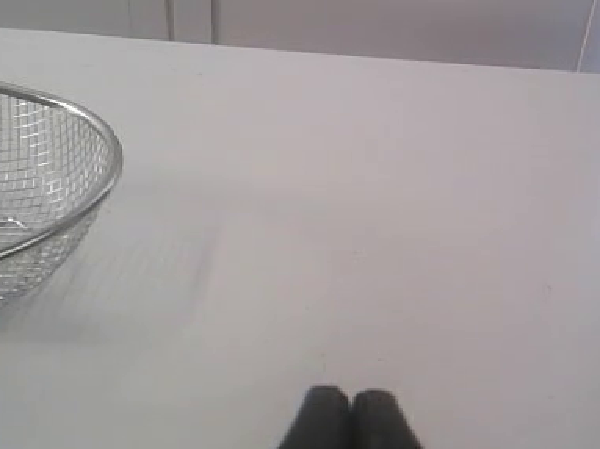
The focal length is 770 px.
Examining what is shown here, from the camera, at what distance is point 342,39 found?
102.8 cm

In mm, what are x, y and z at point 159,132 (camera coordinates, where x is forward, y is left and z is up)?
(586, 104, 69)

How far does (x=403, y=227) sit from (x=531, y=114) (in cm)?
21.0

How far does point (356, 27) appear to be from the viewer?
1016mm

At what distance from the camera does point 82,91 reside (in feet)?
2.13

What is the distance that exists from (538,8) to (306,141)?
0.53 metres

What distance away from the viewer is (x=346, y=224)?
1.551 ft

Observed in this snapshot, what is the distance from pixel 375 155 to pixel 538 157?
0.388 ft

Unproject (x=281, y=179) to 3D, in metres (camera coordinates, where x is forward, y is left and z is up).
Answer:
(0.521, 0.012, 0.031)

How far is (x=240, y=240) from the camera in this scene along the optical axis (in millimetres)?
458

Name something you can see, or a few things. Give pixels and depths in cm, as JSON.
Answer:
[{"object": "basket", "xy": [88, 213], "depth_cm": 35.9}]

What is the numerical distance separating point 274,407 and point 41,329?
0.13 meters

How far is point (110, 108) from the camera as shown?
623mm

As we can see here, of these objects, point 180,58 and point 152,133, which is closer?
point 152,133

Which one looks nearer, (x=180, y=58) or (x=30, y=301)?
(x=30, y=301)

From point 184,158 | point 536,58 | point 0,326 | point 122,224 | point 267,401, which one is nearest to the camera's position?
point 267,401

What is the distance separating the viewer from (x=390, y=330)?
0.39 metres

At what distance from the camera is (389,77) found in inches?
27.00
